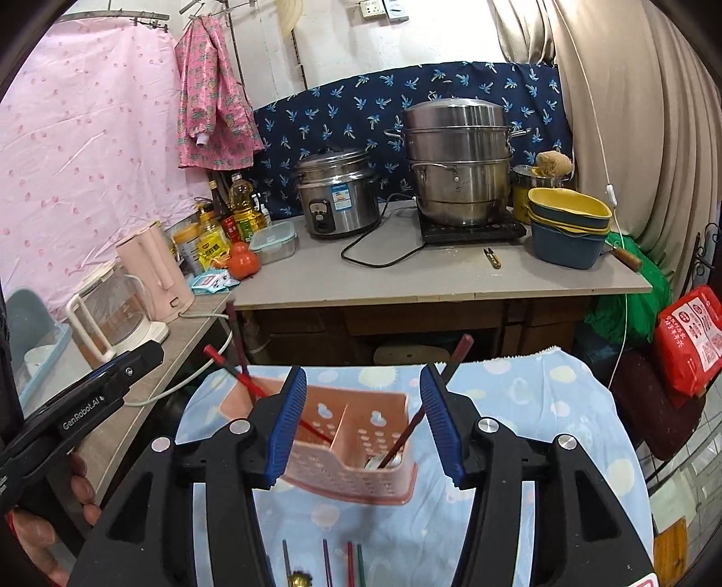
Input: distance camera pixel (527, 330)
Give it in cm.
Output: Around 69 centimetres.
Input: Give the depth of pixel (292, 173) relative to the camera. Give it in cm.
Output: Around 104 centimetres.
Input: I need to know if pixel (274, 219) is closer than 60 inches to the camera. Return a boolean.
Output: True
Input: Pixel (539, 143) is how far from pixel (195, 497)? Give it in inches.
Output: Around 49 inches.
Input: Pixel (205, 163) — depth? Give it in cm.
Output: Around 84 centimetres.
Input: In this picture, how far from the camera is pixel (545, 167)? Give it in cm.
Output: Around 62 centimetres.
